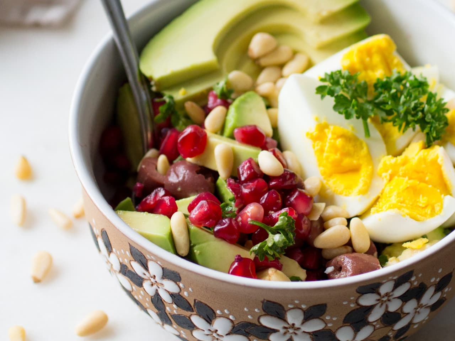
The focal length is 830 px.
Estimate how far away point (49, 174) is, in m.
0.31
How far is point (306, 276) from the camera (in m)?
0.23
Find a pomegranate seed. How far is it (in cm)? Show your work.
Pixel: (152, 200)
Endpoints: (139, 211), (165, 189)
Size in the image = sqrt((165 - 139)^2 + (211 - 189)^2) = 34 px
Physical size ≈ 1.0 cm
Depth = focal length * physical size / size in the image = 830 * 1.0 / 34 = 24.4 cm
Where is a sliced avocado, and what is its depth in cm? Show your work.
Pixel: (227, 253)
Endpoints: (189, 243), (305, 272)
Size in the image = sqrt((305 - 189)^2 + (272 - 243)^2) = 120 px
Physical size ≈ 3.3 cm
Depth = focal length * physical size / size in the image = 830 * 3.3 / 120 = 22.8 cm
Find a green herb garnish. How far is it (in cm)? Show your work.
Pixel: (388, 102)
Endpoints: (319, 85), (446, 116)
Size in the image = sqrt((446 - 319)^2 + (116 - 85)^2) = 131 px
Physical size ≈ 4.0 cm
Depth = focal length * physical size / size in the image = 830 * 4.0 / 131 = 25.3 cm
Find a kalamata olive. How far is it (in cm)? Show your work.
Pixel: (352, 265)
Endpoints: (327, 269), (378, 261)
Size in the image = sqrt((378 - 327)^2 + (269 - 261)^2) = 52 px
Physical size ≈ 1.4 cm
Depth = focal length * physical size / size in the image = 830 * 1.4 / 52 = 22.3 cm
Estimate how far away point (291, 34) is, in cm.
28.8
